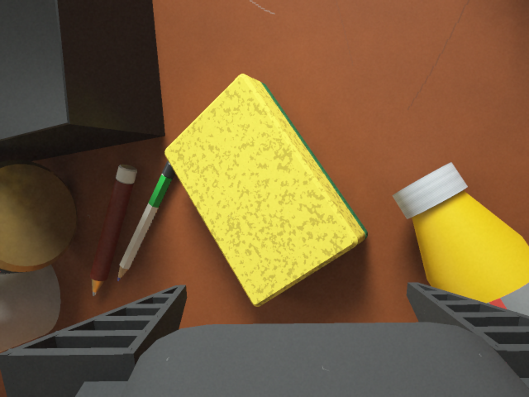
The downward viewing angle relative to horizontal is 63 degrees.
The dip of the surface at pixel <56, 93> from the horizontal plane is 0 degrees.
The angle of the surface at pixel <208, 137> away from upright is 90 degrees.
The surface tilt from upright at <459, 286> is 66 degrees.
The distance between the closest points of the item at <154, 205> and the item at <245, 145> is 0.010 m.
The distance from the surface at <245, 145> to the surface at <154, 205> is 0.098 m.
